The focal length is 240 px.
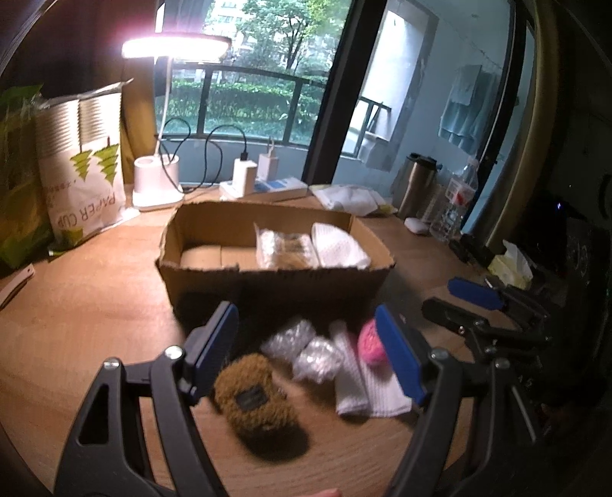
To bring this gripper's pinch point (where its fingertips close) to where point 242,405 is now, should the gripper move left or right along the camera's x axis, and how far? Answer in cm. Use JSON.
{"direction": "left", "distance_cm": 4.5}

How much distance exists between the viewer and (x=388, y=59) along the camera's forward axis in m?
1.606

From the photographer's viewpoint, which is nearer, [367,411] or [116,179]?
[367,411]

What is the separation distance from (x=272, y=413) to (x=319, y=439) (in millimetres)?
56

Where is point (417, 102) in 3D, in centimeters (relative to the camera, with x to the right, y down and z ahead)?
(113.3, -144.0, 180.8)

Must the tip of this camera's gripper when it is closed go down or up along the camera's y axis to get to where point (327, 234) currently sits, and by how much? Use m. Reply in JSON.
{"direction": "up", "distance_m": 0.052}

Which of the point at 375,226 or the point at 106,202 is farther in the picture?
the point at 375,226

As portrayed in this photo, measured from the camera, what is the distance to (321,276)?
0.769 feet

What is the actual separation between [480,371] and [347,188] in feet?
1.663

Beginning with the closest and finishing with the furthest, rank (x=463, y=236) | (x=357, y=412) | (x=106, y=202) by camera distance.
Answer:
(x=357, y=412), (x=106, y=202), (x=463, y=236)

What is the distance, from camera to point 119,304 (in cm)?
19.8

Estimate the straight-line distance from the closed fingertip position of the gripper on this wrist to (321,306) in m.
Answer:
0.154

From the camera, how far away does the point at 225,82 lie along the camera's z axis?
474mm

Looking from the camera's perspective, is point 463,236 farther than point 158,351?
Yes

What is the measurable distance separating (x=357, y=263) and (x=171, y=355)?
22.5cm

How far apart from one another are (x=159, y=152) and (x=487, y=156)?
1.247 m

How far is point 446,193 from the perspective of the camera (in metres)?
0.490

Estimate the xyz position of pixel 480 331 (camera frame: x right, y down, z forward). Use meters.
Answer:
(0.111, 0.053, 0.110)

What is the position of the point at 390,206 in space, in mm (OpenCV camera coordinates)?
(211, -98, 539)

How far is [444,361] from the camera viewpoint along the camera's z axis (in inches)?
2.60

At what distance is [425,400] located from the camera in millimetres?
58

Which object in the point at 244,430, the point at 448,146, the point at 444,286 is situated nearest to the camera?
the point at 244,430

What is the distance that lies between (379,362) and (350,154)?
7.682ft

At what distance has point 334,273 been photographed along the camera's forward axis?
0.779 feet

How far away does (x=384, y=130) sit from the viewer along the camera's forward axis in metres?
2.030

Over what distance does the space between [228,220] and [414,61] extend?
241.5cm

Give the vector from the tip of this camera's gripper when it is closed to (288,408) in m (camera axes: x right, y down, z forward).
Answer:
(-0.011, 0.094, 0.023)
